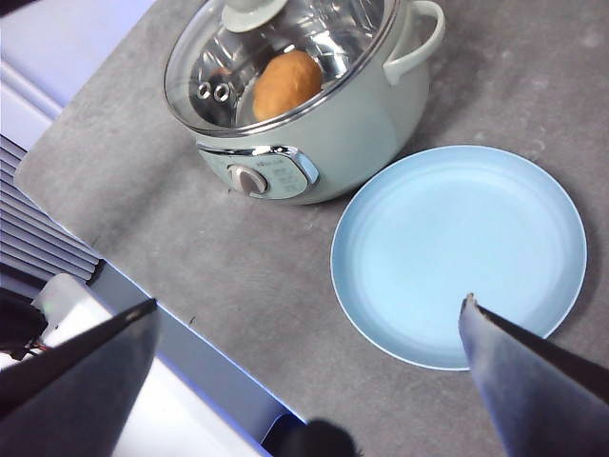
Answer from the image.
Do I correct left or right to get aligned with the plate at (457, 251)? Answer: right
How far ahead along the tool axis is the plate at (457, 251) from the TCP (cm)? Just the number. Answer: 22.1
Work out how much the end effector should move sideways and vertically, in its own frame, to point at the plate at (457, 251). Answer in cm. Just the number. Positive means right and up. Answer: [12.5, -8.1]
